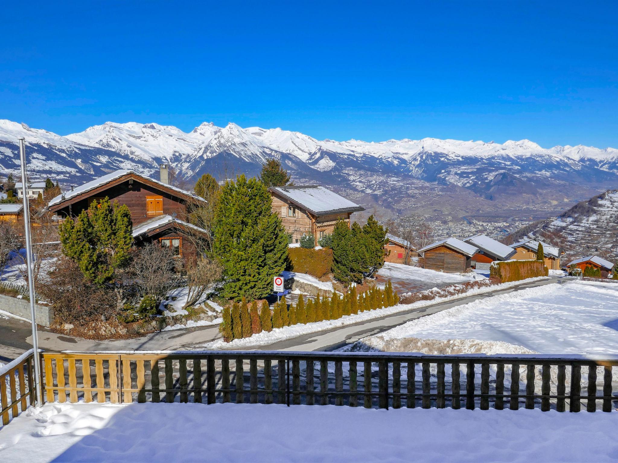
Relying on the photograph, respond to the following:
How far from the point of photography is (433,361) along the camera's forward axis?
7.22 meters

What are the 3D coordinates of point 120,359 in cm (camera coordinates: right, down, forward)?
(-332, 226, 747)

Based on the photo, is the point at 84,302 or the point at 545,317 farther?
the point at 545,317

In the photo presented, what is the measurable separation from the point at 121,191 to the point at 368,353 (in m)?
27.0

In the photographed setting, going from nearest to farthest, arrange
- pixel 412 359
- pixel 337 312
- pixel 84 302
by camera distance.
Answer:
pixel 412 359
pixel 84 302
pixel 337 312

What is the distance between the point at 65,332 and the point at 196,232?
32.0 feet

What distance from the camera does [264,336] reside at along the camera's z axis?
19.1m

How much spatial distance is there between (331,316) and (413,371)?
619 inches

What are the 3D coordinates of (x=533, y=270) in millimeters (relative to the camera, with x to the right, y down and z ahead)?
(22543, 3932, 42625)

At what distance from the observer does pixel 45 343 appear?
17547mm

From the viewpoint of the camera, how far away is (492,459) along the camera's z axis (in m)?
5.85

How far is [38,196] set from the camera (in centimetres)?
5500

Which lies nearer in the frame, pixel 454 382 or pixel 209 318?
pixel 454 382

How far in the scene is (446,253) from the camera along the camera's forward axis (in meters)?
46.7

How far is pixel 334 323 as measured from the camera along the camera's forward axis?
2205 centimetres

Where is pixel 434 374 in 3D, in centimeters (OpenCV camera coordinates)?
(407, 463, 1373)

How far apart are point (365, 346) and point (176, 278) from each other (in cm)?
1181

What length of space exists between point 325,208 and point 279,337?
23535mm

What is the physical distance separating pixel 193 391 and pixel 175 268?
18941 millimetres

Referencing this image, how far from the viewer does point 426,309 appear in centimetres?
2614

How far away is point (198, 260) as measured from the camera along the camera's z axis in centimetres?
2403

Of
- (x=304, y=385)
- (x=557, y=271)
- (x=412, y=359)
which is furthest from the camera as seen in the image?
(x=557, y=271)

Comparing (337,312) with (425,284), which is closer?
(337,312)
